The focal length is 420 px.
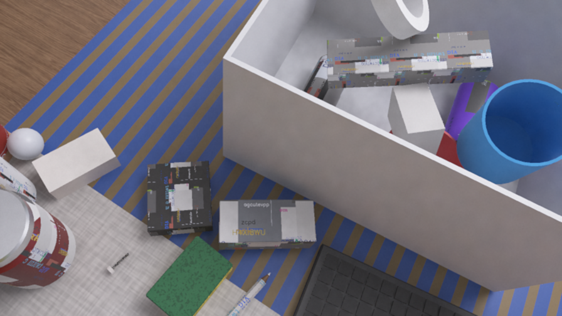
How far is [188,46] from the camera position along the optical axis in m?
0.635

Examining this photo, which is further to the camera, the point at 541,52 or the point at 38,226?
the point at 541,52

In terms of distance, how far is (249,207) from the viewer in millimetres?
503

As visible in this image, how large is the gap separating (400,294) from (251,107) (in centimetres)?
29.4

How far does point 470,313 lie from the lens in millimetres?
515

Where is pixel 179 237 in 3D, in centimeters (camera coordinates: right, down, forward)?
(-12.6, 9.9, 52.2)

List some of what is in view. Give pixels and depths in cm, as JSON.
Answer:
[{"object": "box", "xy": [266, 224], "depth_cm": 49.7}, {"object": "block", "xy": [76, 164], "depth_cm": 51.0}, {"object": "sponge", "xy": [190, 279], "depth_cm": 47.2}]

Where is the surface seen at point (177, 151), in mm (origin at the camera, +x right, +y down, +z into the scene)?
(-140, -9, 566)

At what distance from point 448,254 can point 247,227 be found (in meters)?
0.247

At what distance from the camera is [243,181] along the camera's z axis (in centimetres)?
56.1

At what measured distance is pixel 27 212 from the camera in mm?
386

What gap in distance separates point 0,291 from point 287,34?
0.468 m

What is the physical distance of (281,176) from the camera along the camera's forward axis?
54.1 centimetres

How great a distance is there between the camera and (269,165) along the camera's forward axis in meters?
0.527

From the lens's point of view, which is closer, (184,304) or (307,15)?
(184,304)

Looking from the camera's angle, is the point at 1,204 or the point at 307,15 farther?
the point at 307,15

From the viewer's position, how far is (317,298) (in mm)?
499

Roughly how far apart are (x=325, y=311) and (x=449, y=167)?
0.238 meters
